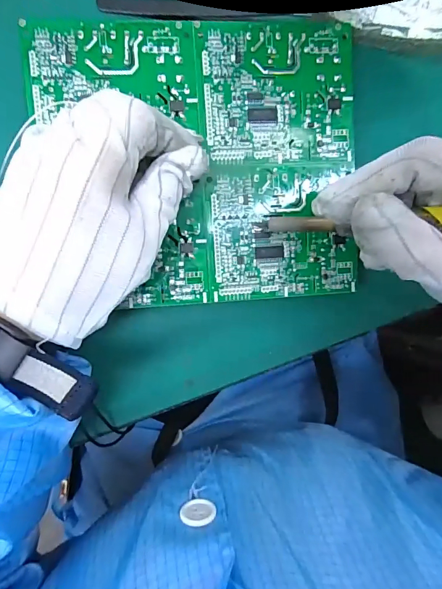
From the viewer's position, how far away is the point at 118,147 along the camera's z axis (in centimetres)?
16.4

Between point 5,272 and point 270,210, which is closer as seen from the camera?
point 5,272

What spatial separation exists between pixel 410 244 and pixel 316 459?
16.3cm

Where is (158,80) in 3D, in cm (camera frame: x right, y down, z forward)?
(-3.7, -12.6, 23.0)

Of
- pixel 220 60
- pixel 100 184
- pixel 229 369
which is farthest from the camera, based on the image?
pixel 229 369

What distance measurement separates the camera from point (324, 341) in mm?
275

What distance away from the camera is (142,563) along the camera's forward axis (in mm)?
191

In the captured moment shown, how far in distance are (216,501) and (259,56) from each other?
0.870 ft

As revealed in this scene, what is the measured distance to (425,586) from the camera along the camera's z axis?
0.18 meters

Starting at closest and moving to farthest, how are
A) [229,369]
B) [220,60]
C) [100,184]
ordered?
[100,184], [220,60], [229,369]

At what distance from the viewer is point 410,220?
0.17 meters

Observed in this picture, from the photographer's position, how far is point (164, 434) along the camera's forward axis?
415 mm

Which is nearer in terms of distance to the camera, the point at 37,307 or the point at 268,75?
the point at 37,307

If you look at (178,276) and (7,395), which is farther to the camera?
(178,276)

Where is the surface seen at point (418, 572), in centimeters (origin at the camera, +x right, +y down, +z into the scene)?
(9.3, 13.1, 18.3)

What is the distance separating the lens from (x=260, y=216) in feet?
0.80

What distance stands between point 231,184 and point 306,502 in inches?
7.69

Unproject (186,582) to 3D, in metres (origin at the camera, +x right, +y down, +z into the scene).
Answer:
(-0.016, 0.131, 0.176)

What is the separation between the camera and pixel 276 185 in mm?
243

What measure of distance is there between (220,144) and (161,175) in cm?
6.3

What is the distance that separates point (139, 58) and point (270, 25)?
0.08 metres

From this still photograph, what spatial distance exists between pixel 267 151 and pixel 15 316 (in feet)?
0.56

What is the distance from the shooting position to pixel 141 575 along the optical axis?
18.6 centimetres
